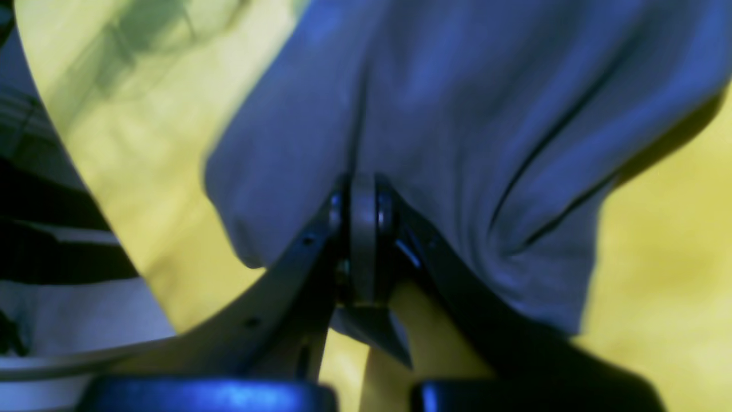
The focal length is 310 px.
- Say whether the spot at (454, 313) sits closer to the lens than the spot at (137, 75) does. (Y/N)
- Y
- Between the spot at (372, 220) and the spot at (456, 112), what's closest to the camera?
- the spot at (372, 220)
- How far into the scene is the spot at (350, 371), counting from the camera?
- approximately 152 mm
